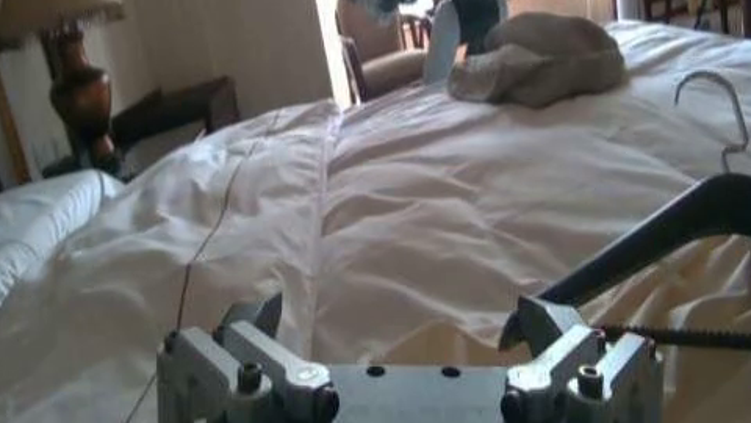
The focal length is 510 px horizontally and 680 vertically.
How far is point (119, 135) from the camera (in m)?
2.501
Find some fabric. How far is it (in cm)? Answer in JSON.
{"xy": [402, 216], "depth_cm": 81.4}
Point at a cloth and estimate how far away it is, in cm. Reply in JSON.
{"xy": [542, 60], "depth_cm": 121.3}
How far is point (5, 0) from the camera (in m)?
1.747
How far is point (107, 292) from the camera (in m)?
0.709
